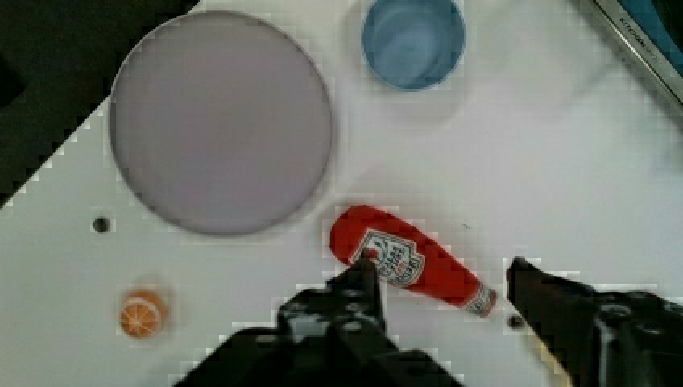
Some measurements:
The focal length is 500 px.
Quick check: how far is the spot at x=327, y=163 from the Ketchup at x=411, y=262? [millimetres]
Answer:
My estimate is 140 millimeters.
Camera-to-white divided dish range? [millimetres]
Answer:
I can't find the white divided dish in this picture.
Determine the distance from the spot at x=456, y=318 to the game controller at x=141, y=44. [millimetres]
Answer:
This photo doesn't show any game controller.
